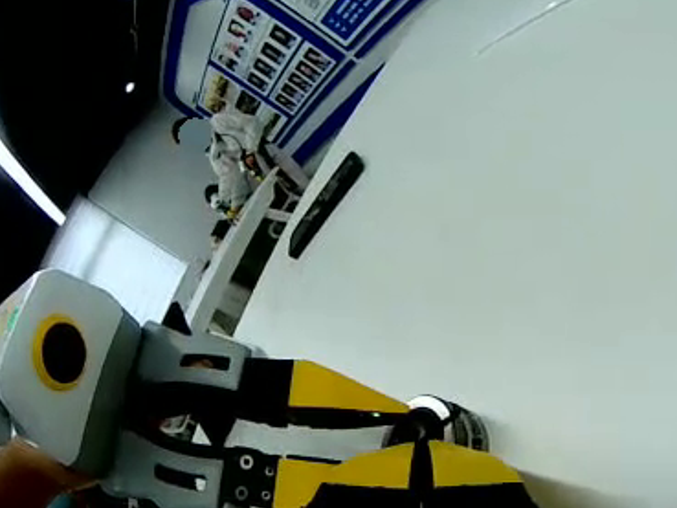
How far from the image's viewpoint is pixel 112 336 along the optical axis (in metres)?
0.147

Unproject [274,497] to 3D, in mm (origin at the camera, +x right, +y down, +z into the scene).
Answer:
(-27, 85, 118)

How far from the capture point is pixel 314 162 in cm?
388.7

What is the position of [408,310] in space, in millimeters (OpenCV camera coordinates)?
(40, 33, 220)

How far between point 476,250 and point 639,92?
12.2 centimetres

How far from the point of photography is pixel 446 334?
178 mm

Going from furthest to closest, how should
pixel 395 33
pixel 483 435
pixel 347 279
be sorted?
pixel 395 33
pixel 347 279
pixel 483 435

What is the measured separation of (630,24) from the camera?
6.40 inches

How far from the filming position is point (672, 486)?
5.8 centimetres

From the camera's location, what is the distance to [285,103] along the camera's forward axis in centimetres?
328.2

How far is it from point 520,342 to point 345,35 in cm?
272.6

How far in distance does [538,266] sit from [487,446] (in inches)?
3.06

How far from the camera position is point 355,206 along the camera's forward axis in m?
0.423

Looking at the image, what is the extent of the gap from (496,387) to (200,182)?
4357 millimetres

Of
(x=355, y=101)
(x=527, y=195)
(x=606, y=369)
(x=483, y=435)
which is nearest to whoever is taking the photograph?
(x=606, y=369)

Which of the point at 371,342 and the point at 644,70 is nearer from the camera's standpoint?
the point at 644,70

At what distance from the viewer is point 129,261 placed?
12.131 ft

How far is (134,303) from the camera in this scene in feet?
11.882

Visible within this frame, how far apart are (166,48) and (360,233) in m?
3.919

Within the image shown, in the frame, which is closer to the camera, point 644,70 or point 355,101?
point 644,70

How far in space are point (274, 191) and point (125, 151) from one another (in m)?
2.898

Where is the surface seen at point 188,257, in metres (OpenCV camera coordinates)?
(-1.616, 0.032, 3.935)
